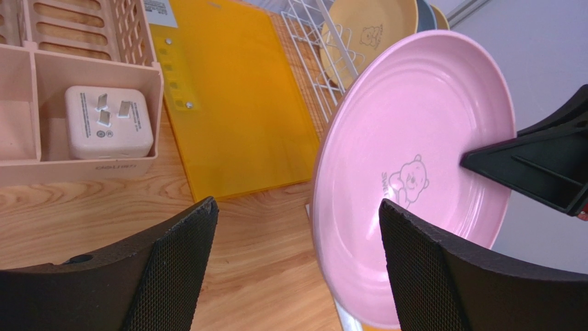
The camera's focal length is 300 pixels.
Q: Estimate the real-world distance between the white power adapter near column 109, row 122 and the surface at column 4, row 197.
(A) 9.6 cm
(B) 17.8 cm
(C) 5.1 cm
A: (A)
Q: What's the camera's distance to the surface at column 572, row 143?
(A) 36.9 cm
(B) 22.1 cm
(C) 61.6 cm
A: (B)
Q: How far off is the white power adapter near column 109, row 122 from whoever took this picture?
(A) 39.4 cm
(B) 23.3 cm
(C) 13.8 cm
A: (B)
Q: What's the distance from my viewpoint to the surface at column 4, row 197?
(A) 7.3 cm
(B) 12.8 cm
(C) 22.6 cm
A: (C)
